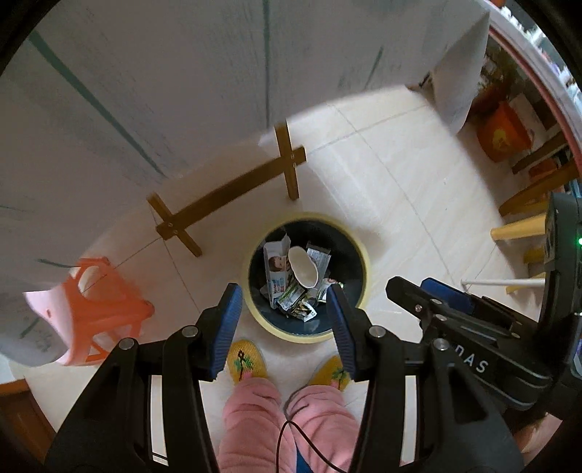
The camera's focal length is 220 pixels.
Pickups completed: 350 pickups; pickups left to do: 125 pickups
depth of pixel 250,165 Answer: 76.6cm
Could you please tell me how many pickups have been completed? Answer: 350 pickups
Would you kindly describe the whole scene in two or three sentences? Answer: The camera looks down past black gripper fingers at a pale tiled floor, where a round, dark container with a yellowish rim holds crumpled wrappers and a white cup. A wooden support stands near it under a pale tabletop, with orange plastic stools off to the sides. Someone in pink trousers and yellow footwear is at the bottom of the view.
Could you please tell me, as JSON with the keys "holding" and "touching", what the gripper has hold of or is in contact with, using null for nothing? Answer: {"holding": null, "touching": null}
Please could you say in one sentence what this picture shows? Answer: It shows a downward view past a black gripper of a bin of rubbish on a tiled floor beneath a table, with a person's pink-clad legs close by.
